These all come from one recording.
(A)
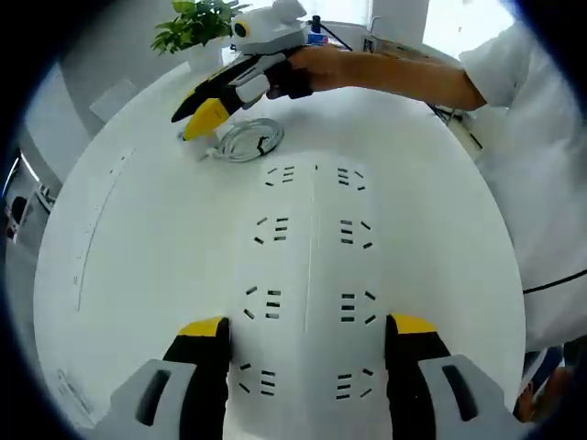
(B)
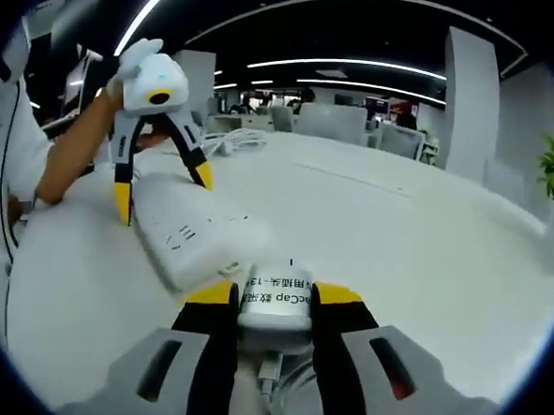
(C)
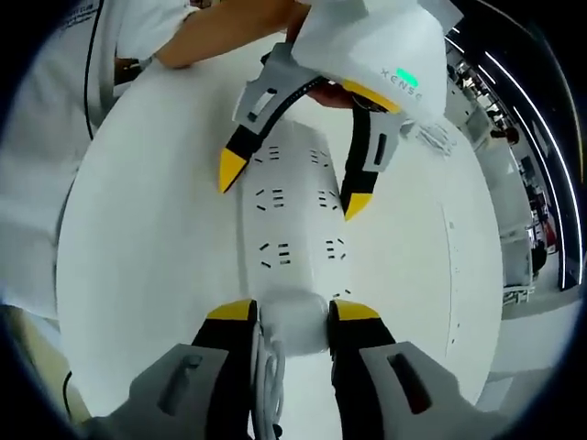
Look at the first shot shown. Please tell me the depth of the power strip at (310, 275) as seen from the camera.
About 9.8 cm.
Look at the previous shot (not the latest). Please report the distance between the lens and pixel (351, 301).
About 8.2 cm.
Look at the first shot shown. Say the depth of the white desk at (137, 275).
About 12.9 cm.
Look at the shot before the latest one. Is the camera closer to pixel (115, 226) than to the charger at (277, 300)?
No.
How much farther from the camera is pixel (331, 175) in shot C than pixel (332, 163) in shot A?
4.3 cm.
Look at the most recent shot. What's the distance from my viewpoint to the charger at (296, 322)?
About 8.9 cm.
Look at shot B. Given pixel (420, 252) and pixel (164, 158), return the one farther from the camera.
Pixel (164, 158).
